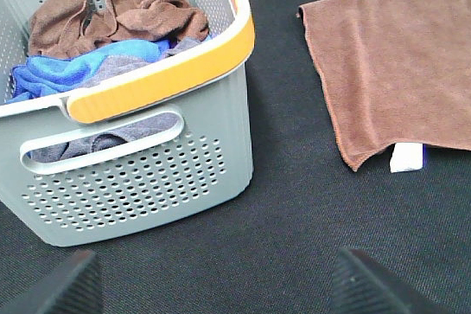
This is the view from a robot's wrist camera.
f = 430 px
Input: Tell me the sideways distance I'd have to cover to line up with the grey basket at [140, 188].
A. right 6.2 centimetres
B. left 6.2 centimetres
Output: B
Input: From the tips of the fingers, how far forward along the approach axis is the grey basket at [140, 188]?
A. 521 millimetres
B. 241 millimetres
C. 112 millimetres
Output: B
